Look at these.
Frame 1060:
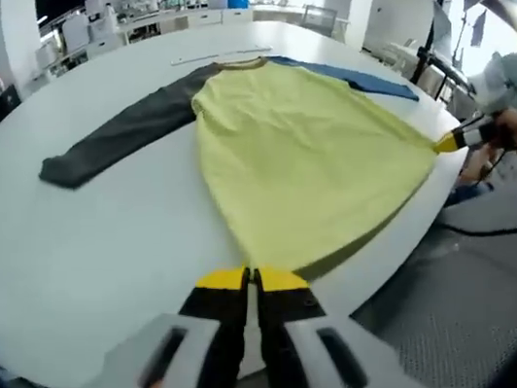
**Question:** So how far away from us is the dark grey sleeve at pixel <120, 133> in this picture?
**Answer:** 24.3 centimetres

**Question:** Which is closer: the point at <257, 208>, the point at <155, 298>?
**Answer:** The point at <155, 298>

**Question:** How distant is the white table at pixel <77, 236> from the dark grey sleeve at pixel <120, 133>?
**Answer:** 16.2 centimetres

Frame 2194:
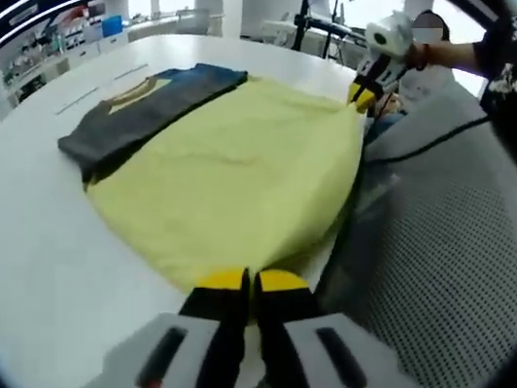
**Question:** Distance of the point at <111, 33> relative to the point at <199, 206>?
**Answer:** 275.5 centimetres

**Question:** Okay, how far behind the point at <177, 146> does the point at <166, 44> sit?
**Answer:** 39.8 centimetres

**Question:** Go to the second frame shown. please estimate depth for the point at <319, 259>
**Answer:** 16.0 centimetres

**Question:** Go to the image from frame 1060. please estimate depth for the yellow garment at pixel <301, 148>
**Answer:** 24.1 centimetres

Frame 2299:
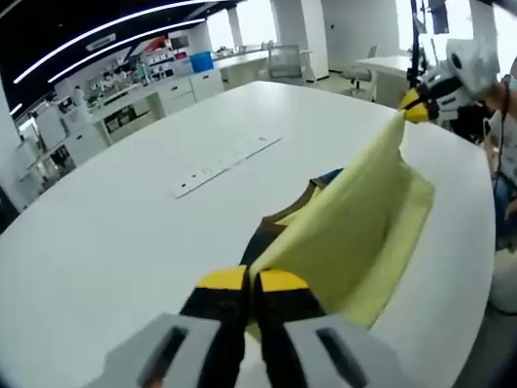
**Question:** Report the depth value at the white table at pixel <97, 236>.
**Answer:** 33.7 centimetres

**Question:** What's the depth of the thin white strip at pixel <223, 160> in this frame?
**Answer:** 47.1 centimetres

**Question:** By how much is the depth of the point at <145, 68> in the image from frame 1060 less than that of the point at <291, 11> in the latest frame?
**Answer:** 240.1 centimetres

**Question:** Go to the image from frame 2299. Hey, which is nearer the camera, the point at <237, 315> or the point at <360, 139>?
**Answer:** The point at <237, 315>

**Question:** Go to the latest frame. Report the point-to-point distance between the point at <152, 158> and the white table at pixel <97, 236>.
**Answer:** 29.5 centimetres

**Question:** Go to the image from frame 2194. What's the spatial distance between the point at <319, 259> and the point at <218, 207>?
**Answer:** 9.4 centimetres

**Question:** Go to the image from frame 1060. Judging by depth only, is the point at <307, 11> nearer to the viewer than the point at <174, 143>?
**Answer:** Nope

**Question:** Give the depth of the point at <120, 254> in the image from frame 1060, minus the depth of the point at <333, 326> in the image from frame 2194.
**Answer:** 9.5 centimetres

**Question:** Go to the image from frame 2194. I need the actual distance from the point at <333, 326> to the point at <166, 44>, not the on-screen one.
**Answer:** 93.8 centimetres

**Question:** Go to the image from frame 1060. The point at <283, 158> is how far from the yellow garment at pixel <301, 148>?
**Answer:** 2.8 centimetres

